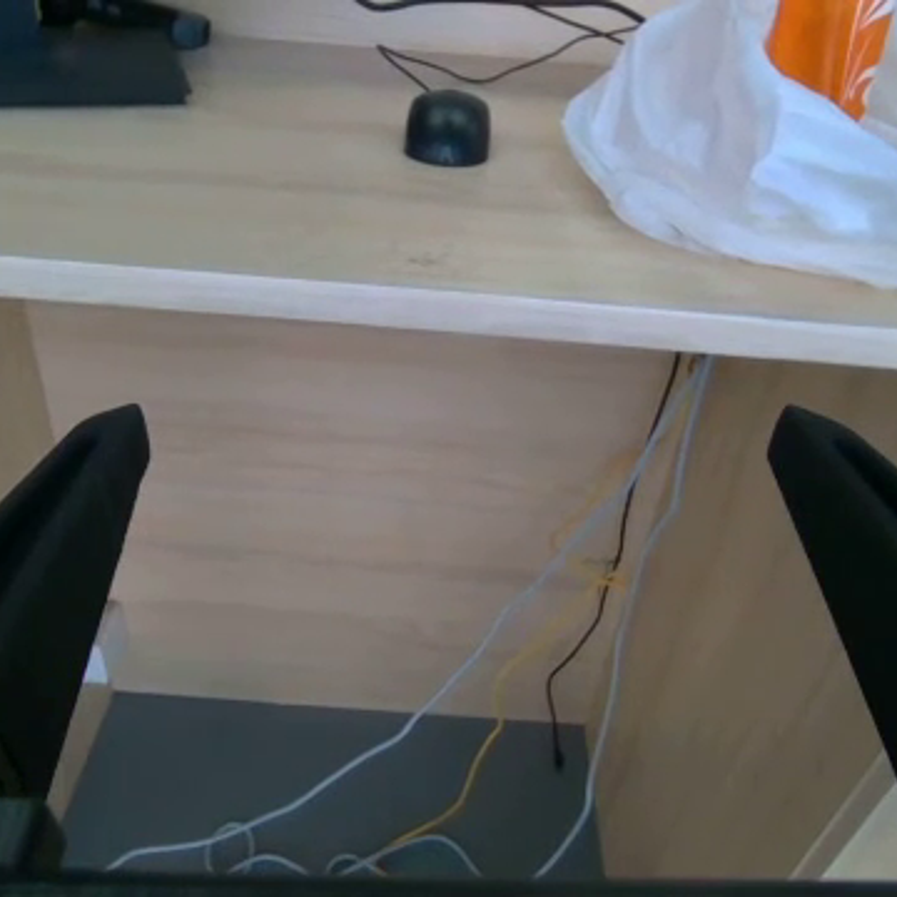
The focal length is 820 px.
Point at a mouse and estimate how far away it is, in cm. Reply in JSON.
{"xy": [447, 123], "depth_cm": 46.2}
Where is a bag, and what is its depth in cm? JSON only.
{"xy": [796, 208], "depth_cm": 31.5}
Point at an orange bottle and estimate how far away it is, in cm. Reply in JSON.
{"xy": [808, 61], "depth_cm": 41.3}
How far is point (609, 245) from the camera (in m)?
0.39
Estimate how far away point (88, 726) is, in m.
1.15
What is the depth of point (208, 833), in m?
1.09
